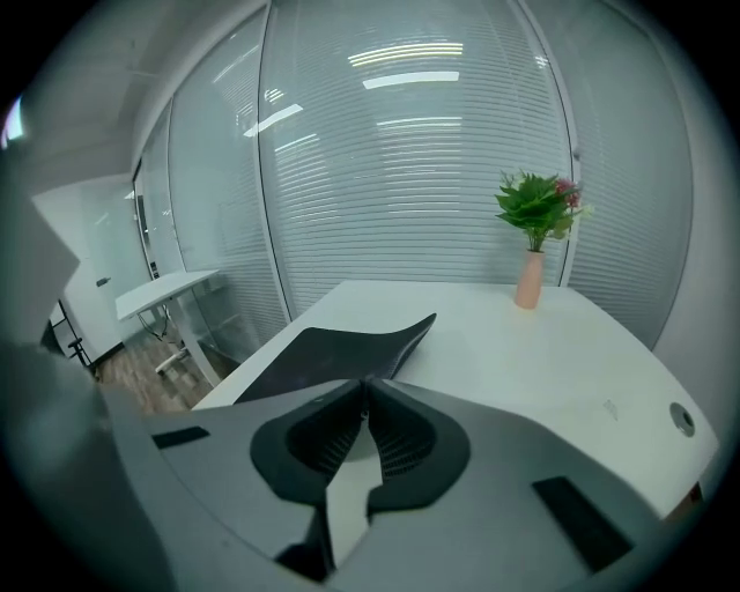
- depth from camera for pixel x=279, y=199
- 0.613 m
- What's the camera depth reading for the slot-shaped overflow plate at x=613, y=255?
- I don't see a slot-shaped overflow plate.
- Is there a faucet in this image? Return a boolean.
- false
